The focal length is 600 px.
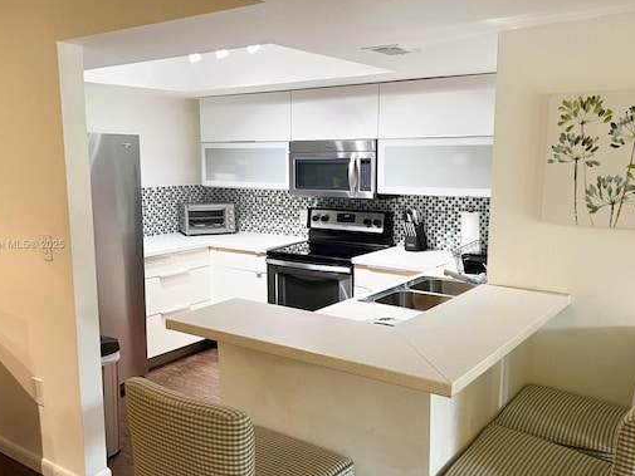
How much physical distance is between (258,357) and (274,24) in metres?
1.21

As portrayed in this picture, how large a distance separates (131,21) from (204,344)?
316 cm

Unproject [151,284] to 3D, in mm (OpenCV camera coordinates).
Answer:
(-1191, 334, 4298)

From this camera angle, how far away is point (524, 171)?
2371 mm

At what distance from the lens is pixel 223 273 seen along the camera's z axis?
4.74 m

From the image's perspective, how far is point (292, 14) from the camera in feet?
6.84

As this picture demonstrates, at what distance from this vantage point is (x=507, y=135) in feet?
7.85

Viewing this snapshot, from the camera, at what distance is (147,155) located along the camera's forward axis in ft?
16.2

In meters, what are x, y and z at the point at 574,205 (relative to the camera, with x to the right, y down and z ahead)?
(0.95, -0.12, 2.25)

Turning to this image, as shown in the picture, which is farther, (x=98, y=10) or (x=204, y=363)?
(x=204, y=363)

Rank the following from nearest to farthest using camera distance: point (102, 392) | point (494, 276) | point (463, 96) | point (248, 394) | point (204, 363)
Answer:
1. point (248, 394)
2. point (494, 276)
3. point (102, 392)
4. point (463, 96)
5. point (204, 363)

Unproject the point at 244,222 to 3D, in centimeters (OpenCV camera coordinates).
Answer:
(-67, -14, 549)

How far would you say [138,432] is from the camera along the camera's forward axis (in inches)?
63.8

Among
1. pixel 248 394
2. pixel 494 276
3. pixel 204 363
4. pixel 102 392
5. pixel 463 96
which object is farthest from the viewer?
pixel 204 363

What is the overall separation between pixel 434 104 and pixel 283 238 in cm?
177

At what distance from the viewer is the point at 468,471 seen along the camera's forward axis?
5.62ft

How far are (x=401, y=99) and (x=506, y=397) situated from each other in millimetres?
2291

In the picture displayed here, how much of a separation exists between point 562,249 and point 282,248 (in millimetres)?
2545

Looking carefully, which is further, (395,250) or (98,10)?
(395,250)

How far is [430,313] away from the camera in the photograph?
2101 millimetres

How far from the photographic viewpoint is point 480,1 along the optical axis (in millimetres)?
1953

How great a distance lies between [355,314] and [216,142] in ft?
9.43

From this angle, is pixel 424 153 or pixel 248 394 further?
pixel 424 153
